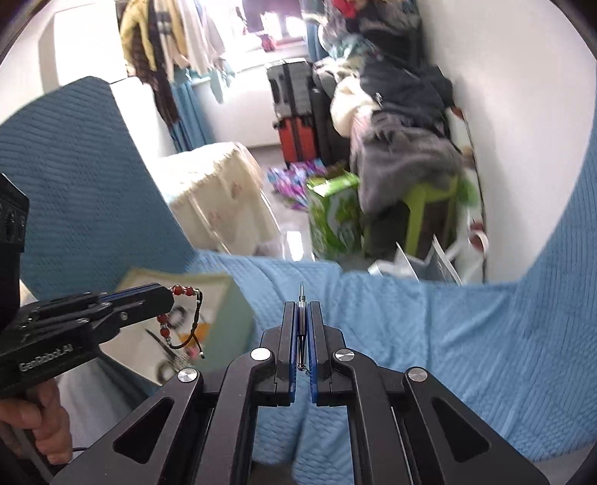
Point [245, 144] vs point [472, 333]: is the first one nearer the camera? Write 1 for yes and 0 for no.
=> 0
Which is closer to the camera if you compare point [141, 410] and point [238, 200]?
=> point [141, 410]
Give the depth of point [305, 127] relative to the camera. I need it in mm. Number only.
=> 1415
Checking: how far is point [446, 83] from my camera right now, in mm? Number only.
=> 663
